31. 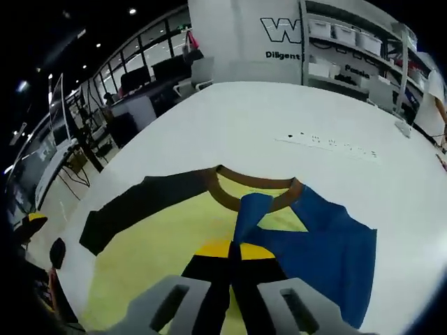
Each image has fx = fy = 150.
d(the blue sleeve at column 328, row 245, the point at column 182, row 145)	336mm
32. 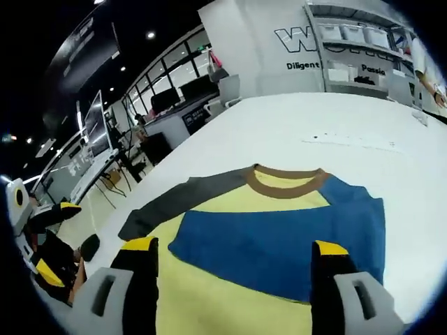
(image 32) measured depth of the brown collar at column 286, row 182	229mm
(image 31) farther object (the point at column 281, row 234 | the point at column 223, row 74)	the point at column 223, row 74
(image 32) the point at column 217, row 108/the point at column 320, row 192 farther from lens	the point at column 217, row 108
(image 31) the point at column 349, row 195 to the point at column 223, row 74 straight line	2414mm
